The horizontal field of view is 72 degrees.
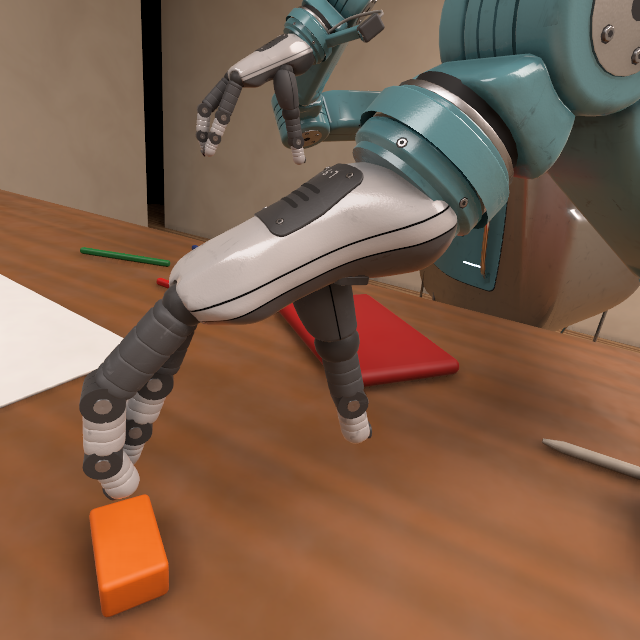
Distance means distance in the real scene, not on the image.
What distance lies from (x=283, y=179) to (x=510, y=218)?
2785mm

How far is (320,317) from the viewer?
20.2 cm

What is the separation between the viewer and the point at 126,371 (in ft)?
0.54

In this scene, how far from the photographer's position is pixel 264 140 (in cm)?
323.3

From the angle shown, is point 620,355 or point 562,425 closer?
point 562,425

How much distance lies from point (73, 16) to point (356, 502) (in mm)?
3141

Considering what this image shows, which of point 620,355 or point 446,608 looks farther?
point 620,355

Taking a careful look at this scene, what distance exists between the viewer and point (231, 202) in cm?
351.8

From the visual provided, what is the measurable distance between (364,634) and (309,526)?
6.6 cm

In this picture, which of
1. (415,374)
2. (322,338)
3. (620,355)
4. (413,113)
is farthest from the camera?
(620,355)

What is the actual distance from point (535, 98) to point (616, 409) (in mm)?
400

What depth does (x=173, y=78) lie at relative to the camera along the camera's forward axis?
3382 mm

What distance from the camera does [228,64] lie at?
10.377ft

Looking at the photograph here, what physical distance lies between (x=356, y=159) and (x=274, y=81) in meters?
0.41

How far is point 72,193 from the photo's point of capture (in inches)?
107.52

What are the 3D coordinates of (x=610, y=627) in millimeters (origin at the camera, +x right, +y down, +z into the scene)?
(151, 160, 230)

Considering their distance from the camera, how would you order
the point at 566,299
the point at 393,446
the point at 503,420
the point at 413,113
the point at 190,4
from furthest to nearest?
the point at 190,4, the point at 566,299, the point at 503,420, the point at 393,446, the point at 413,113

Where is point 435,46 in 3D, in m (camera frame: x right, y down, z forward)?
(0.679, -1.609, 2.597)

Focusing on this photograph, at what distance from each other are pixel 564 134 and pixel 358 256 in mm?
86

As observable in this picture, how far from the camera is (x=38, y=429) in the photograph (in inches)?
12.28

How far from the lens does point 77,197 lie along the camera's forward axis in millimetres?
2769

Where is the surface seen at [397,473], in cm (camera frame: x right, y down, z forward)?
(5.5, 11.0, 31.6)

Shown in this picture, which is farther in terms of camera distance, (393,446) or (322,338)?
(393,446)
